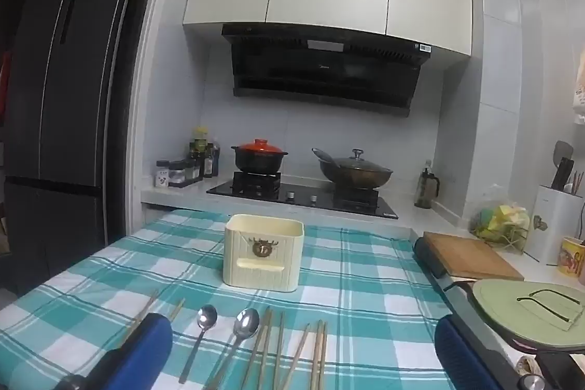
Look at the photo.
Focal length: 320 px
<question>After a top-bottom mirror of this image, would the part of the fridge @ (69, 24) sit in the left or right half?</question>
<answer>Left</answer>
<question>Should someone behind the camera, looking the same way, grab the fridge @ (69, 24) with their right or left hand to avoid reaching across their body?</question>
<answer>Left</answer>
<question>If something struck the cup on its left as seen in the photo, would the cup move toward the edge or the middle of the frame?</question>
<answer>The edge</answer>
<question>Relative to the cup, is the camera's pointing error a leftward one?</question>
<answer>Yes</answer>
